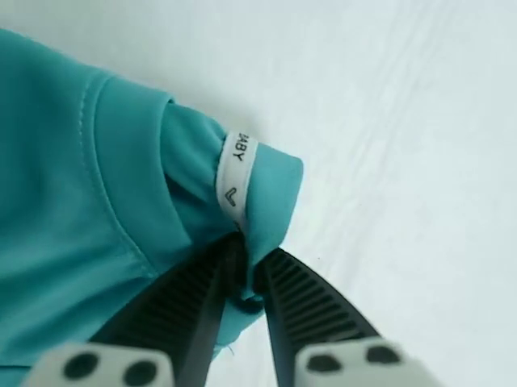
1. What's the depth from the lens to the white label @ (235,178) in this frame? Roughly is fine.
I'd say 0.12 meters.
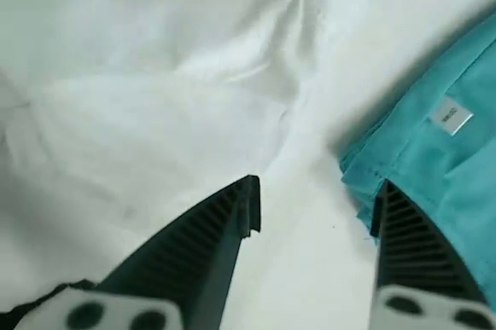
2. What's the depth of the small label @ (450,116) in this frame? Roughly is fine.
I'd say 0.19 meters.
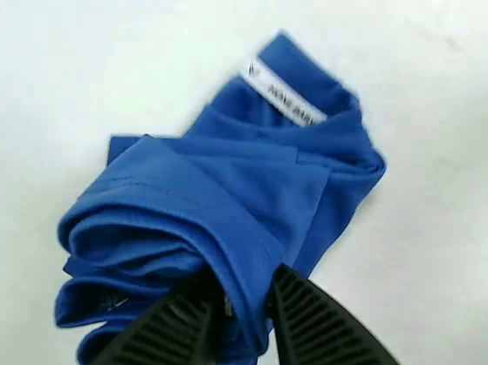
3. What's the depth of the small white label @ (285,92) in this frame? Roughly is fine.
I'd say 0.19 meters.
